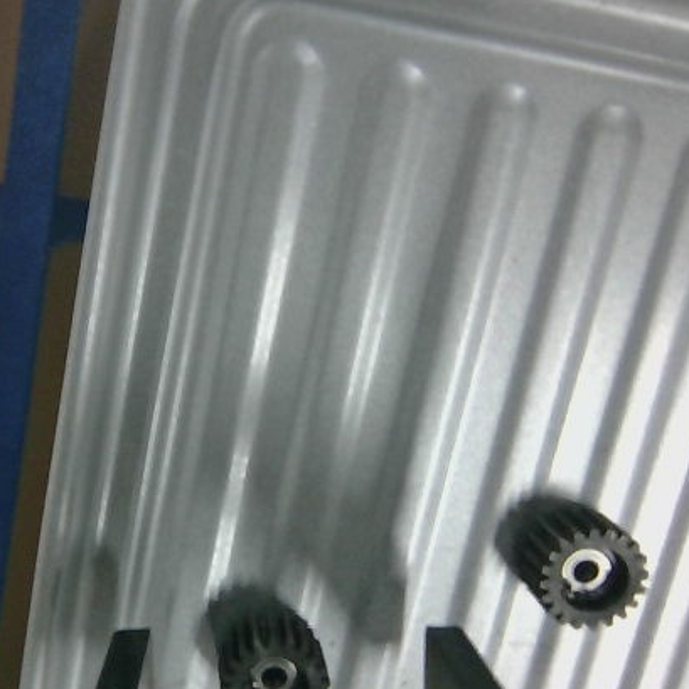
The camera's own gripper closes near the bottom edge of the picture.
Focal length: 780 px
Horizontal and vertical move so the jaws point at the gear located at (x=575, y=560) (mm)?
55 mm right; 25 mm up.
